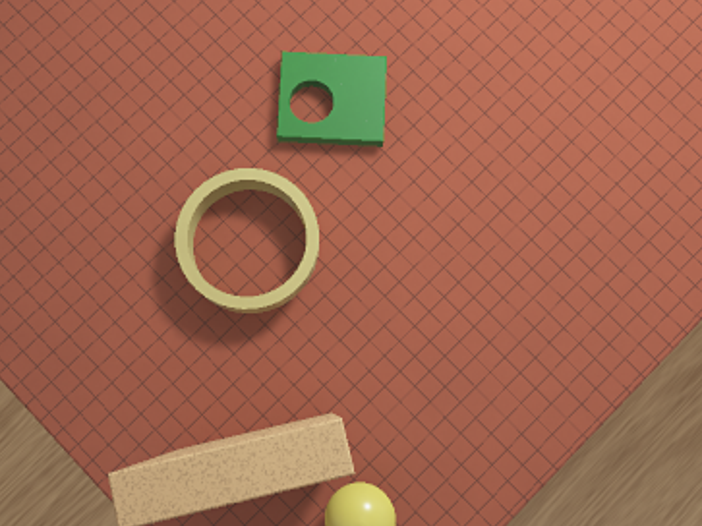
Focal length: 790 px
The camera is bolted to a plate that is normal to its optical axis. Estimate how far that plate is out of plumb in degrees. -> 80 degrees.
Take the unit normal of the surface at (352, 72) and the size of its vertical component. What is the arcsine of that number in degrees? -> 90 degrees.
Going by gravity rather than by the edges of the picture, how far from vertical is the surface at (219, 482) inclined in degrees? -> 90 degrees.
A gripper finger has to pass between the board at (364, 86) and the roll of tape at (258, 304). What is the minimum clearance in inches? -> 1 inch.
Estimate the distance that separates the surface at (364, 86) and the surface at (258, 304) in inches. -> 7 inches.
